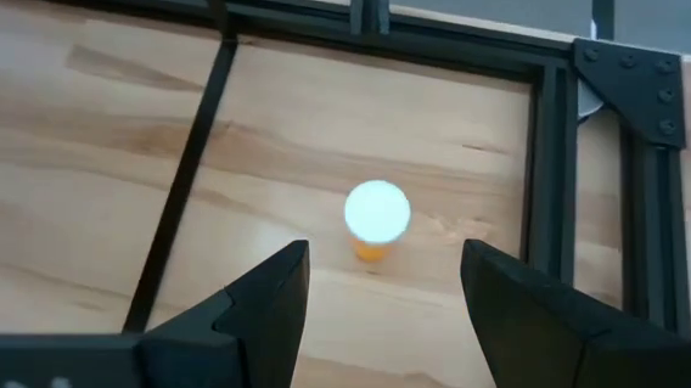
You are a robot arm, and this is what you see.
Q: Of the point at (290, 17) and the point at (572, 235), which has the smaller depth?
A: That would be the point at (572, 235).
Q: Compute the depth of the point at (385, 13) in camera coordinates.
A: About 23.1 centimetres.
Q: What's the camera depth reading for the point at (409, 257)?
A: 21.3 centimetres, roughly.
